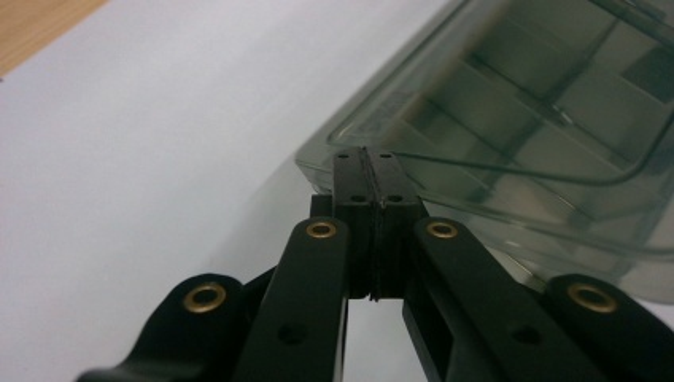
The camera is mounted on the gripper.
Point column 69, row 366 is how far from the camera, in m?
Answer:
0.166 metres
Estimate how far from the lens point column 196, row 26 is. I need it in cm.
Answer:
23.7 centimetres
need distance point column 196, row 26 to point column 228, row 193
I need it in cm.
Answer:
12.6 centimetres
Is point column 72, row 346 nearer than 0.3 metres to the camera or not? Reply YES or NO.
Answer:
YES
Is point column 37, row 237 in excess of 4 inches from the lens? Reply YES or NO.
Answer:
YES
